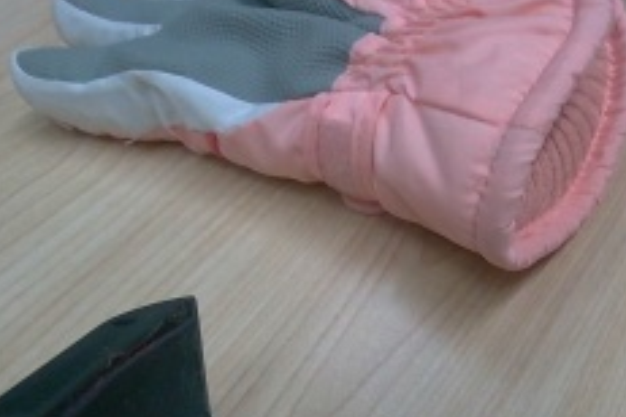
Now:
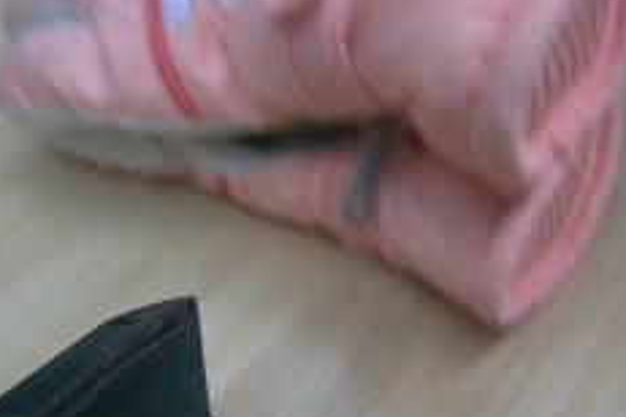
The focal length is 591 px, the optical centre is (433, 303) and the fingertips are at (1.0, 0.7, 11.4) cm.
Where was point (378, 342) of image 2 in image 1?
[382, 297]
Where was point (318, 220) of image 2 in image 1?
[316, 176]
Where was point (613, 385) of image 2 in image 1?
out of view
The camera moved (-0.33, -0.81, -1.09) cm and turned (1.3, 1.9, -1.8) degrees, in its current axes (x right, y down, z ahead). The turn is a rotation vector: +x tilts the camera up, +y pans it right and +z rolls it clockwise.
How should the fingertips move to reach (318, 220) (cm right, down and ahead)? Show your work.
Match in image 1: (316, 176)
Lens distortion: small
Corrected for the turn = (316, 176) rotated by (-1.3, -1.9, 1.8) degrees = (300, 185)
Parallax in y = 185 − 220 = -35 px
Pixels from centre = 185 − 303 = -118 px
Depth = (focal length × move down − pixels from centre × move ahead) / parallax = (591 × (-0.81) − (-118) × (-1.09)) / (-35) = (-478.71 − 128.62) / (-35) = -607.33 / (-35) = 17.4 cm
Right of the camera = (x − centre x) × depth / focal length = (318 − 433) × 17.4 / 591 = -3.4 cm
Down from the camera = (y − centre y) × depth / focal length = (220 − 303) × 17.4 / 591 = -2.4 cm
Offset = (right, down, depth) − fingertips = (-3.4, -2.4, 17.4) − (1.0, 0.7, 11.4) = (-4.4, -3.1, 6.0) cm
Would the fingertips close on that exact spot? no
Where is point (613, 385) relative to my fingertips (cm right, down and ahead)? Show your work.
Match in image 1: out of view, so can't triangulate
Depth ≈ 15.3 cm
Right of the camera = (x − centre x) × depth / focal length = (613 − 433) × 15.3 / 591 = 4.7 cm
Down from the camera = (y − centre y) × depth / focal length = (385 − 303) × 15.3 / 591 = 2.1 cm
Offset = (right, down, depth) − fingertips = (4.7, 2.1, 15.3) − (1.0, 0.7, 11.4) = (3.7, 1.4, 3.9) cm
Would the fingertips close on that exact spot? no
